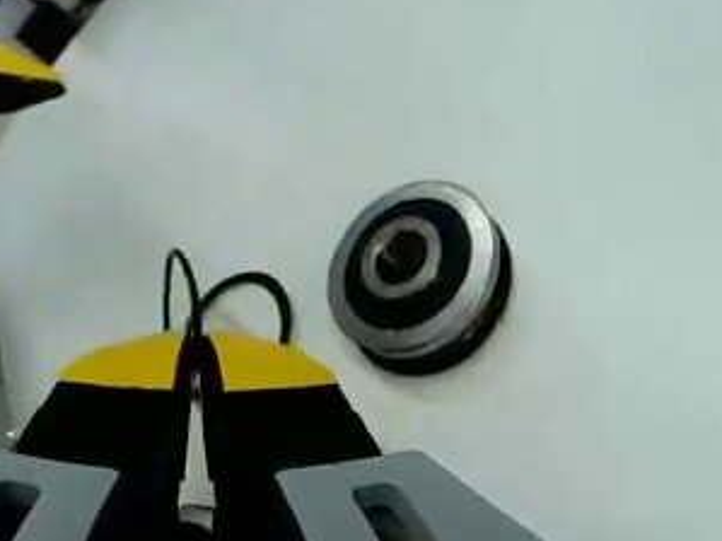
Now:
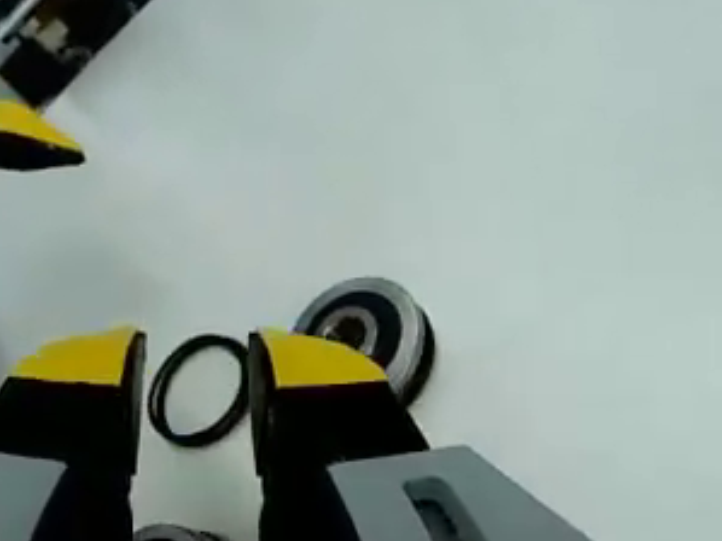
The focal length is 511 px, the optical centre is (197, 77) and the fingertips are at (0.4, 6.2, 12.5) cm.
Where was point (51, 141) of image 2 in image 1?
[28, 74]
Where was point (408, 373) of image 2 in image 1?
[482, 300]
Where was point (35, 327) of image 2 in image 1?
[52, 287]
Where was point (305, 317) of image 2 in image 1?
[349, 237]
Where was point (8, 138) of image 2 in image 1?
out of view
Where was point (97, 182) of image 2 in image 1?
[106, 126]
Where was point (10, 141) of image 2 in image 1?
out of view
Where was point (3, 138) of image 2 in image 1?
out of view
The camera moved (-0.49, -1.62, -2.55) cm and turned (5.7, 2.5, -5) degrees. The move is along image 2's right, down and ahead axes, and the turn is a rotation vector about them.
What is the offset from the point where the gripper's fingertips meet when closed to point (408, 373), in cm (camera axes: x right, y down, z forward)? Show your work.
Same point in image 1: (482, 300)
Lens distortion: noticeable, but triangulation still works here
Without the rotation = (482, 300) rotated by (-5.7, -2.5, 5) degrees = (444, 382)
Parallax in x = 444 - 408 = 36 px
Pixels from centre = 444 - 197 = 247 px
Depth = (focal length * move right - pixels from centre * move ahead) / parallax = (511 * (-0.49) - 247 * (-2.55)) / 36 = (-250.39 - (-629.85)) / 36 = 379.46 / 36 = 10.5 cm
Right of the camera ≈ 5.3 cm
Down from the camera ≈ 7.4 cm
From the fingertips = (right, down, depth) - fingertips = (5.3, 7.4, 10.5) - (0.4, 6.2, 12.5) = (4.9, 1.2, -2.0) cm
If I closed now, would that point be between the fingertips? maybe
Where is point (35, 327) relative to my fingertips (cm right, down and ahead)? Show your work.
Same point in image 1: (52, 287)
Lens distortion: too large to triangulate
Depth by eye ≈ 25.9 cm
Right of the camera ≈ -9.4 cm
Down from the camera ≈ 14.4 cm
From the fingertips = (right, down, depth) - fingertips = (-9.4, 14.4, 25.9) - (0.4, 6.2, 12.5) = (-9.8, 8.2, 13.4) cm
If I closed now, would that point be between the fingertips? no
